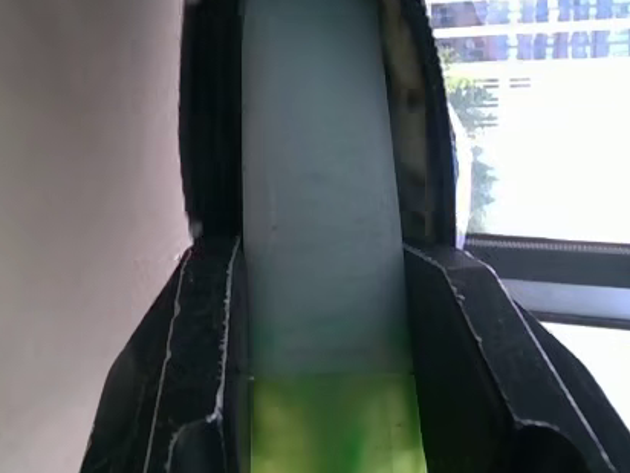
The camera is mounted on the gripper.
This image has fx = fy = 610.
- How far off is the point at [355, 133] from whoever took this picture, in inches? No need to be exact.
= 4
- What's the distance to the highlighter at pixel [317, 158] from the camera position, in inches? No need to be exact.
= 4
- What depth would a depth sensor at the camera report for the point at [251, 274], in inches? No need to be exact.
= 3
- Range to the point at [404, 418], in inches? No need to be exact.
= 3
